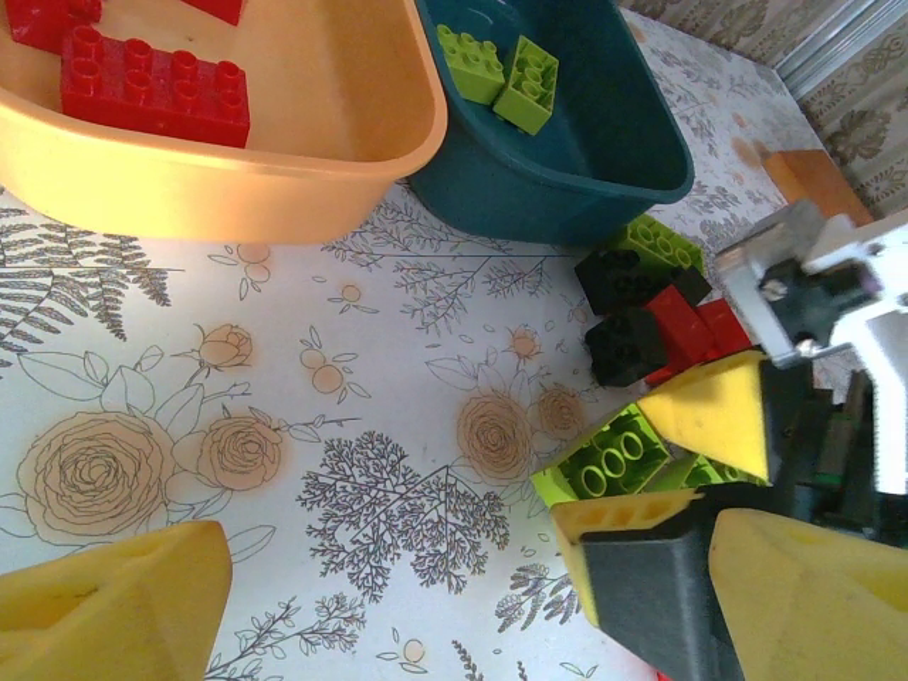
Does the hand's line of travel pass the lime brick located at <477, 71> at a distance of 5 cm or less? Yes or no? no
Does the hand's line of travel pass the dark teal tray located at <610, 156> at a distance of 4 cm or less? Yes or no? no
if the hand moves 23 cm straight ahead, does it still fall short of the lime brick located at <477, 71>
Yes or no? yes
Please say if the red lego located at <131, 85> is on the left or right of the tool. left
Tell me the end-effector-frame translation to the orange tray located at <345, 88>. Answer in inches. left: 2.4 in; up: 2.6 in; forward: 9.2 in
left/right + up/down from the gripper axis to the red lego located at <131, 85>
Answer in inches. left: 4.8 in; up: 2.7 in
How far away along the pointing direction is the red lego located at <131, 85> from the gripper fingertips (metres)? approx. 0.149 m
